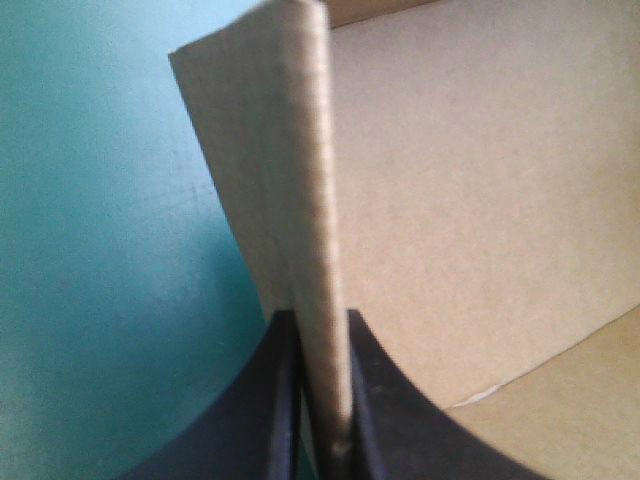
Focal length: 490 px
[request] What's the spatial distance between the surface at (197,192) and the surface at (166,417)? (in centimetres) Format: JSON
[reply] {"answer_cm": 12.8}
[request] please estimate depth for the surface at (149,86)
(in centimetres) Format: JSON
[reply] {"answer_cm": 30.9}
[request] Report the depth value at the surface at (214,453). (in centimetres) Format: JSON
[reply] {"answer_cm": 6.4}
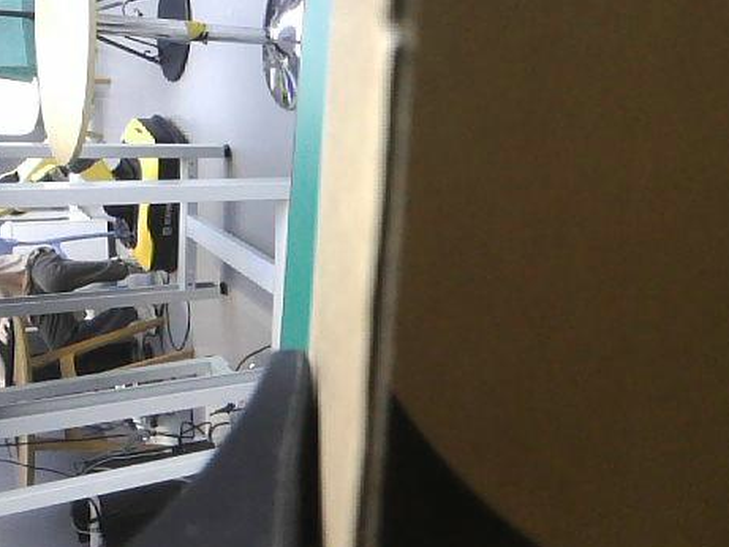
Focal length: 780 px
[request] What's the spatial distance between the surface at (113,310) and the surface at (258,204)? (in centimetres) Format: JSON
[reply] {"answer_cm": 136.8}
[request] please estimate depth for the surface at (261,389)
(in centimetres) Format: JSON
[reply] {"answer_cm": 10.2}
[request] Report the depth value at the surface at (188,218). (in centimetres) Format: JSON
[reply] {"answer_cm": 275.6}
